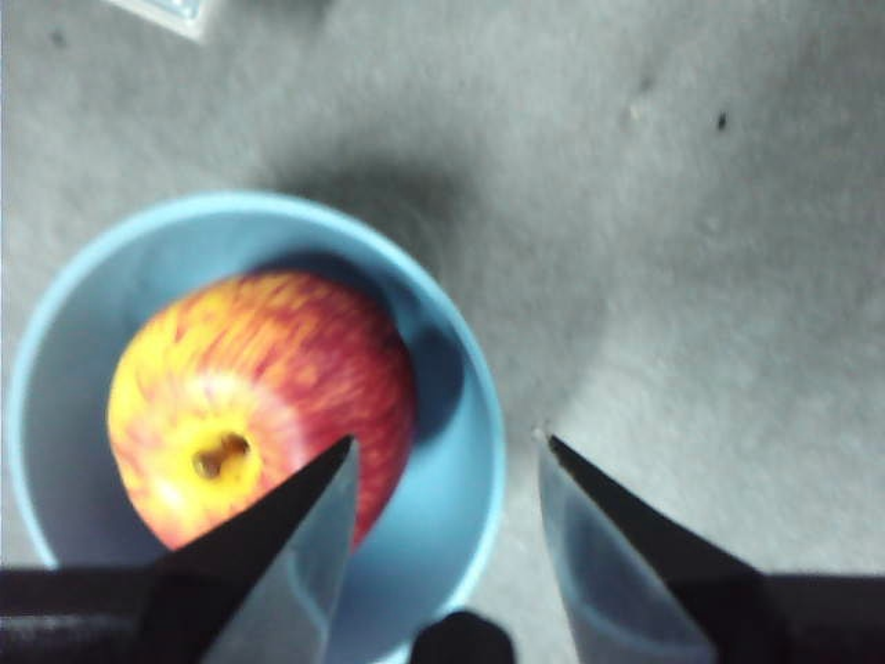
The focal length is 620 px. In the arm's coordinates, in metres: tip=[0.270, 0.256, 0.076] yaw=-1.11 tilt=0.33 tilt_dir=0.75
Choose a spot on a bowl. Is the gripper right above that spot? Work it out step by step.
Bowl: at (477, 401)
Where the gripper would land: (466, 414)
Gap right in the picture ≈ 0.004 m
Gap up in the picture ≈ 0.006 m
Picture right, in the arm's axes = (cos(yaw), sin(yaw)) = (cos(-1.11), sin(-1.11)) = (0.445, -0.896)
Picture up, in the arm's axes = (-sin(yaw), cos(yaw)) = (0.896, 0.445)
Move = gap right × picture right + gap up × picture up = 0.004 × (0.445, -0.896) + 0.006 × (0.896, 0.445) = (0.007, -0.001) m
New position = tip + move = (0.270, 0.256) + (0.007, -0.001) = (0.277, 0.255) m
Length of the move = √(0.007² + (-0.001)²) = 0.007 m
Lined up (within 0.02 m)? 0.007 < 0.02, so yes
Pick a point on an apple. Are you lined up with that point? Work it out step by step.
Apple: at (264, 407)
Where the gripper would land: (466, 414)
Gap right in the picture ≈ -0.043 m
Gap up in the picture ≈ 0.008 m
Picture right, in the arm's axes = (cos(yaw), sin(yaw)) = (cos(-1.11), sin(-1.11)) = (0.445, -0.896)
Picture up, in the arm's axes = (-sin(yaw), cos(yaw)) = (0.896, 0.445)
Move = gap right × picture right + gap up × picture up = -0.043 × (0.445, -0.896) + 0.008 × (0.896, 0.445) = (-0.012, 0.042) m
New position = tip + move = (0.270, 0.256) + (-0.012, 0.042) = (0.258, 0.298) m
Length of the move = √((-0.012)² + 0.042²) = 0.044 m
Lined up (within 0.02 m)? 0.044 ≥ 0.02, so no
